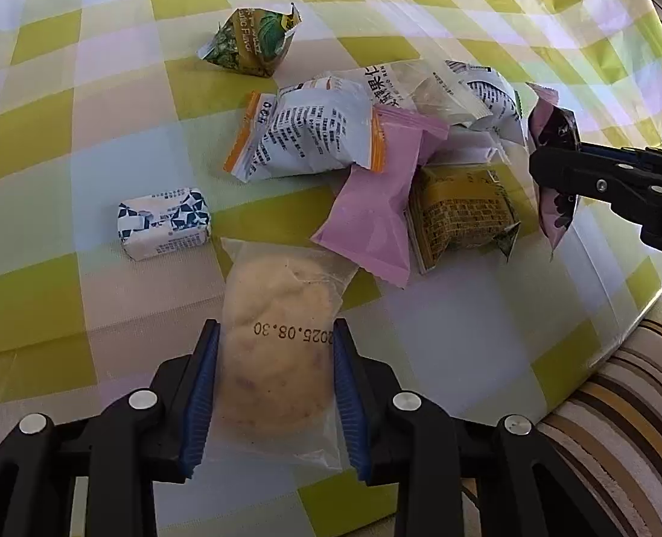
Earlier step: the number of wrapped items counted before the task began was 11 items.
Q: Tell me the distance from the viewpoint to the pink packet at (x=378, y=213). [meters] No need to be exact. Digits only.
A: 0.13
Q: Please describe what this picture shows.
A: The picture shows a black gripper around a clear wrapped biscuit-like item on a checked cloth, with several other small wrapped items nearby and part of another black gripper at the right.
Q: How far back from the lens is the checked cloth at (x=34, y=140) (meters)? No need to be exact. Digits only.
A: 0.14
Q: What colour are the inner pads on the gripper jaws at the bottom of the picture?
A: The inner pads are blue.
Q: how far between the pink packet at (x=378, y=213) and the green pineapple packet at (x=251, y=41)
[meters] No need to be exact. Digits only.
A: 0.11
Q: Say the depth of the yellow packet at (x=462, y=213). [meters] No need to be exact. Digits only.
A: 0.15
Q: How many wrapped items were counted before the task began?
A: 11 items
